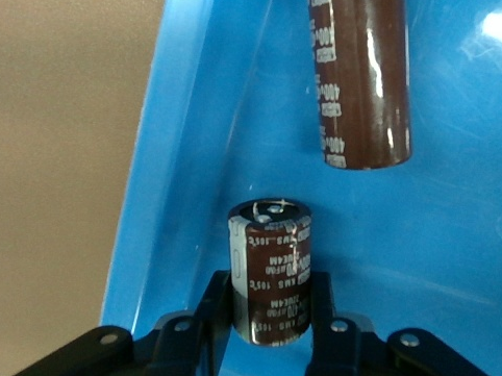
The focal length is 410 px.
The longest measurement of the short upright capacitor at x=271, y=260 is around 5.2 centimeters.
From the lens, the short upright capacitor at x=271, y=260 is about 13.3 centimeters away.
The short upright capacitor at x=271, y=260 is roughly 2.8 centimeters across.
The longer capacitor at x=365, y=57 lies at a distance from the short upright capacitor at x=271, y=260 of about 7.1 centimeters.
